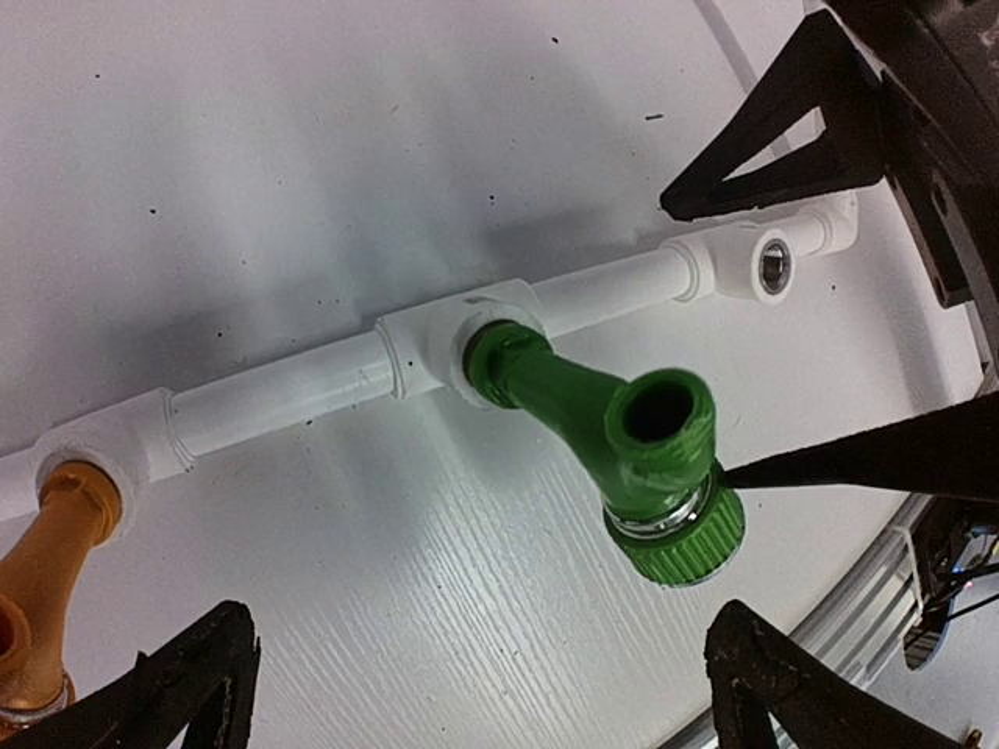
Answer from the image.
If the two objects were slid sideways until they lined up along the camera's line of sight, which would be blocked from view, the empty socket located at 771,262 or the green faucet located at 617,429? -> The empty socket
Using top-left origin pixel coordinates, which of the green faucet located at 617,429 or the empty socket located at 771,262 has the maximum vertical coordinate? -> The green faucet
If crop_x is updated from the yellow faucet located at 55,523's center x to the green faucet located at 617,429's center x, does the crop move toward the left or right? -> Right
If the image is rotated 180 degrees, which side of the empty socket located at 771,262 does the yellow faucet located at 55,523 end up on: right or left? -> Right
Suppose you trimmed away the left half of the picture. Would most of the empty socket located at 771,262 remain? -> Yes
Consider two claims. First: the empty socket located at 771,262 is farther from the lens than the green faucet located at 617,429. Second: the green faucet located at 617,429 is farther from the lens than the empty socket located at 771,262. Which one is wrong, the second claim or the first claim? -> The second claim
